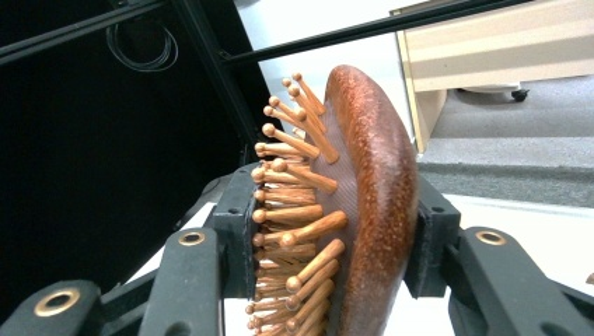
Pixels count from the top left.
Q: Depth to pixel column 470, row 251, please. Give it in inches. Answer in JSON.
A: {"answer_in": 2.8}
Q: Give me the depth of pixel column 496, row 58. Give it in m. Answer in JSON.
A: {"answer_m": 1.086}
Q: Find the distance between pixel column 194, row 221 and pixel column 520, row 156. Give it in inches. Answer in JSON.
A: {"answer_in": 52.0}
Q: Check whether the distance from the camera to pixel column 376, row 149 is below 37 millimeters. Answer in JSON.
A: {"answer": false}
